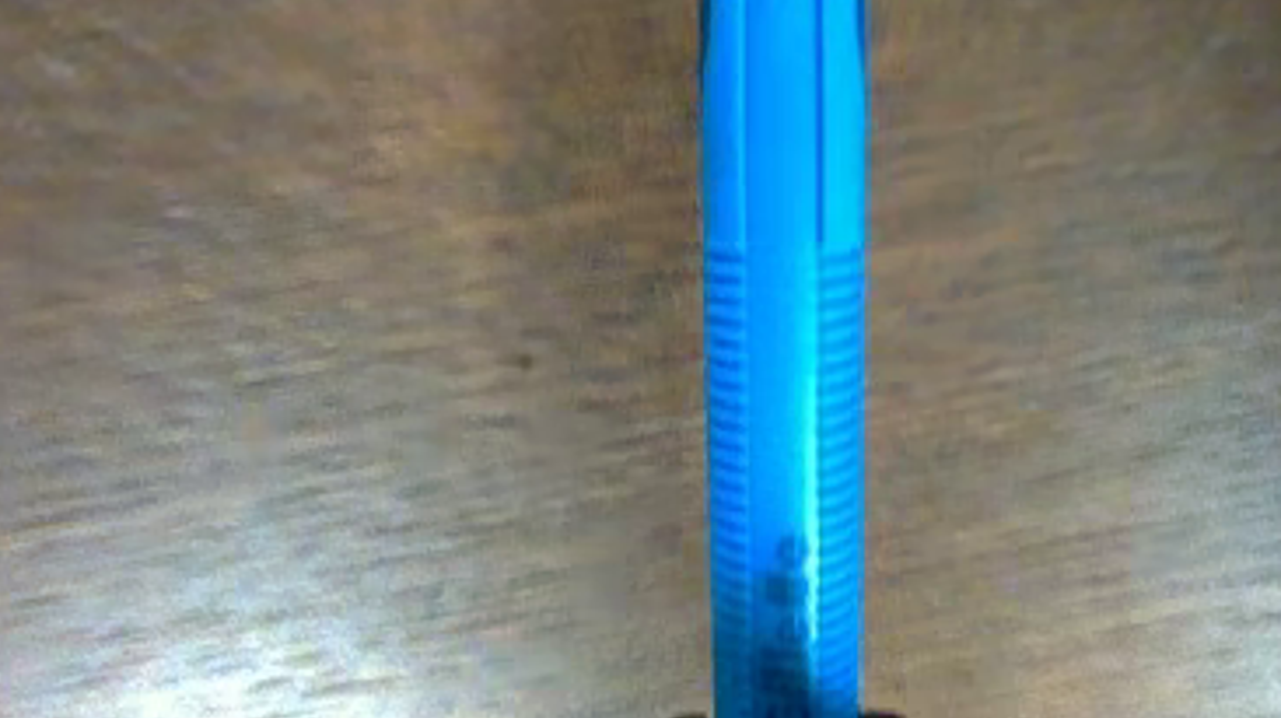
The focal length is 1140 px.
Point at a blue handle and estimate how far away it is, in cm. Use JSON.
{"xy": [782, 1], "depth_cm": 6.8}
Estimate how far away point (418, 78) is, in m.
0.09
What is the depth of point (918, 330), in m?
0.09
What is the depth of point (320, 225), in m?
0.09
